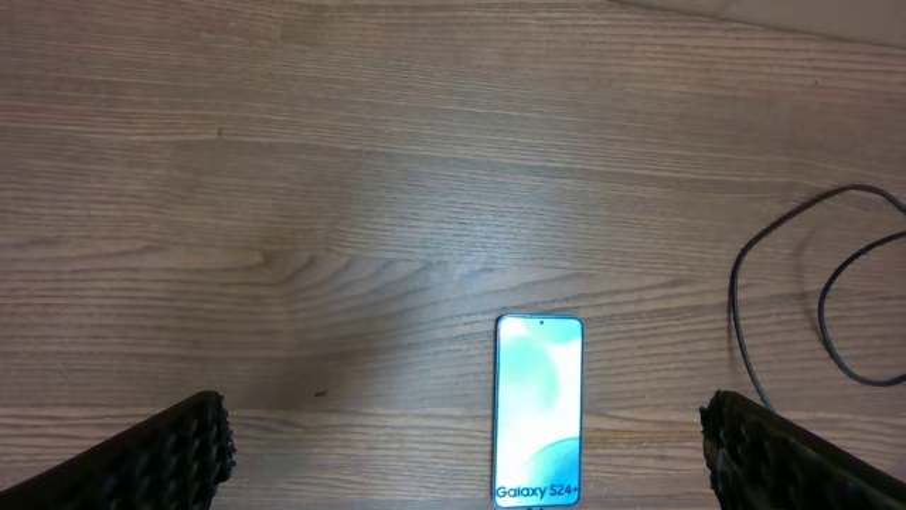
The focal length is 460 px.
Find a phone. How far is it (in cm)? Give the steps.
Pixel: (540, 339)
Endpoints: (494, 410), (580, 413)
Apparent span = sqrt((580 - 494)^2 + (413 - 410)^2) = 86 px
Actual span ≈ 7.4 cm
Depth = focal length * actual span / apparent span = 460 * 7.4 / 86 = 39.6 cm
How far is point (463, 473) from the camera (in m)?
0.375
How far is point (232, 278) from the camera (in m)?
0.356
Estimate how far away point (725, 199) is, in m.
0.431
